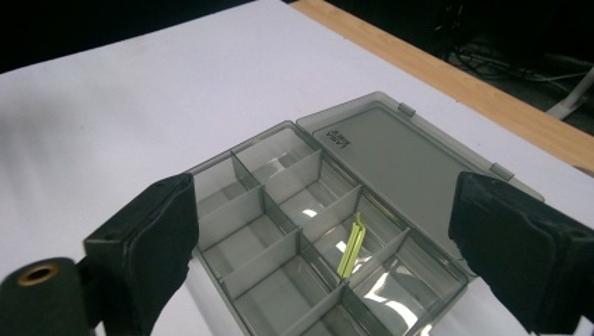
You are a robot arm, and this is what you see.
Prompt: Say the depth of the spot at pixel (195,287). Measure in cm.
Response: 23.0 centimeters

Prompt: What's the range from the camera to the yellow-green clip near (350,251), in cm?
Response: 24.5 centimeters

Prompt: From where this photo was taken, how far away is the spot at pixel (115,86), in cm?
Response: 39.2 centimeters

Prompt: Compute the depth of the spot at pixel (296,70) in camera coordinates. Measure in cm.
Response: 41.9 centimeters

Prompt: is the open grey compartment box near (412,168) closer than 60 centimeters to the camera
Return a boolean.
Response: true

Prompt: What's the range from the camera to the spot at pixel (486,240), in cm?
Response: 7.9 centimeters

